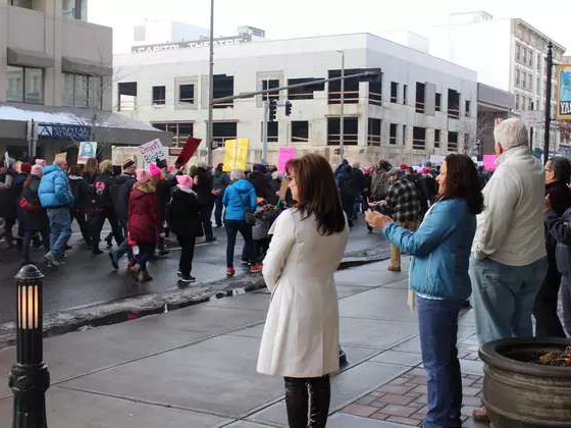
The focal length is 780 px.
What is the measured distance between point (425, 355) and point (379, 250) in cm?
1238

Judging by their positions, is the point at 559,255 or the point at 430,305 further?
the point at 559,255

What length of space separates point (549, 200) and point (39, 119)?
27.7 meters

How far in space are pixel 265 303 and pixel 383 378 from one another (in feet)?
12.7

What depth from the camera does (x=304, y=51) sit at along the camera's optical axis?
2255 inches

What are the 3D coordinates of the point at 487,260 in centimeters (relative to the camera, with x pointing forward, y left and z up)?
(515, -133, -31)

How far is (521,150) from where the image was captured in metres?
5.24

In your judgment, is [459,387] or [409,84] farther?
[409,84]

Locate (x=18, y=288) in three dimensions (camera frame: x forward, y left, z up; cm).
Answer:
(458, 156, -44)

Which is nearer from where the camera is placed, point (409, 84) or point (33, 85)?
point (33, 85)

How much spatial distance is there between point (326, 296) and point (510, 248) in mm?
1369

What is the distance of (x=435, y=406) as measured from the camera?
197 inches

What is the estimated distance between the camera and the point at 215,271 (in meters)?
13.4

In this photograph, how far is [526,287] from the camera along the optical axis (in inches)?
207

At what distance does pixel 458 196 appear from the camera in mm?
4918

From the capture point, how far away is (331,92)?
56.5m

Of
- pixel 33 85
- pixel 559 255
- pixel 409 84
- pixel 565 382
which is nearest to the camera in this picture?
pixel 565 382

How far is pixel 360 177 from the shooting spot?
26.3 meters

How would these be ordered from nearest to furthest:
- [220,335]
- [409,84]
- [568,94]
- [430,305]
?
1. [430,305]
2. [220,335]
3. [568,94]
4. [409,84]

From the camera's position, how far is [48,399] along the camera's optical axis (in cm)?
592

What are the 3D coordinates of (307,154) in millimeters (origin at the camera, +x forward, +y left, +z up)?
(4536, -127, 346)

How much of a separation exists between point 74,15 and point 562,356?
33784mm

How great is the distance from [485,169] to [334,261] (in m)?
27.3
